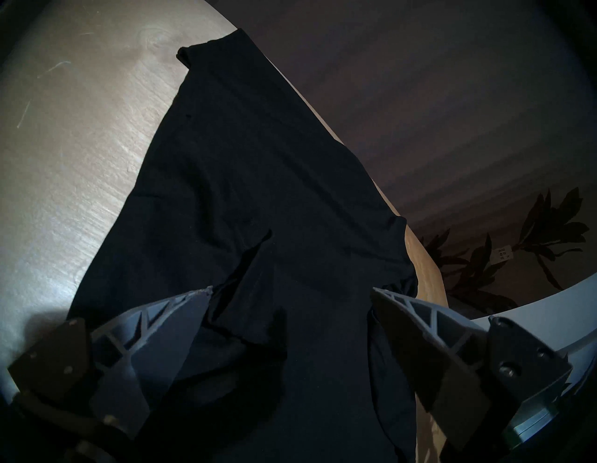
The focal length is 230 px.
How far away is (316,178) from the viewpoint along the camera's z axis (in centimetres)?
27.4

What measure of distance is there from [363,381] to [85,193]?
26.8 centimetres

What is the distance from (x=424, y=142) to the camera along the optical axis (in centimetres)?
94.6

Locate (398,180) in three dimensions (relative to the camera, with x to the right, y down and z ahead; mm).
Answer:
(522, -253, 1113)

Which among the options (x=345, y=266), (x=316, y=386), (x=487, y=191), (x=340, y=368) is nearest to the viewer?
(x=316, y=386)

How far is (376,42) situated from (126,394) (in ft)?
3.324

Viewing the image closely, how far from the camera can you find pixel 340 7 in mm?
623

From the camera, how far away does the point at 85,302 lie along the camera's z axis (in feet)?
0.280

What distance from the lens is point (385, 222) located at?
430 mm

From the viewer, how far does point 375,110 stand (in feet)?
2.915

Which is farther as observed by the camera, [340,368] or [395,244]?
[395,244]

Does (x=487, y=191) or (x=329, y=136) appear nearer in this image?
(x=329, y=136)

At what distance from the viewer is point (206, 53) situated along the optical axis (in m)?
0.207

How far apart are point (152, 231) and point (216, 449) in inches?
4.86

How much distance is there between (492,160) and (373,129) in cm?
60.6

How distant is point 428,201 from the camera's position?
1.179m

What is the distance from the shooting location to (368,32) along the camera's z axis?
2.222 ft

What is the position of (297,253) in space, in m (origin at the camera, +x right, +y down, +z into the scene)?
(0.002, 0.021, 0.207)

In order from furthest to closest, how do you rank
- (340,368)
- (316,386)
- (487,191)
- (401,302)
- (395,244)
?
(487,191), (395,244), (340,368), (316,386), (401,302)

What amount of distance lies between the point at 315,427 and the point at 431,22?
3.499 ft

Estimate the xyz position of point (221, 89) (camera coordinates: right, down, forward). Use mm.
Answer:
(-71, -136, 205)

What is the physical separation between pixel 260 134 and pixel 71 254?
189 mm

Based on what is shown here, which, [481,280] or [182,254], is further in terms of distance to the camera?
[481,280]
